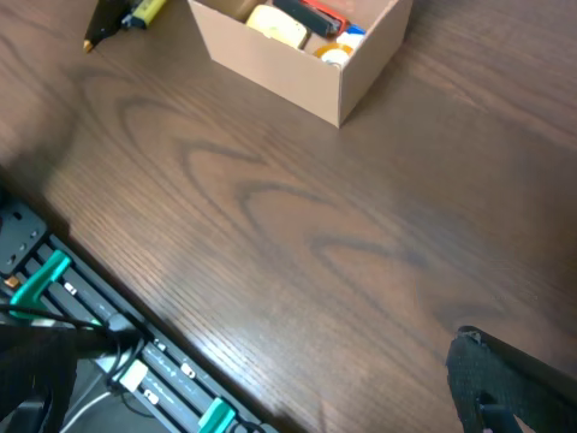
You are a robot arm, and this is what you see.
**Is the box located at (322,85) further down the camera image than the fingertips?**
no

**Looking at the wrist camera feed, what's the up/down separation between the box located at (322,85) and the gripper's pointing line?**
up 0.026 meters

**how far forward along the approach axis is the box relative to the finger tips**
0.344 meters

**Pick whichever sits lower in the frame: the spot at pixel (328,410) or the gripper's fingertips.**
the spot at pixel (328,410)

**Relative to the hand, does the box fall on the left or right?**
right

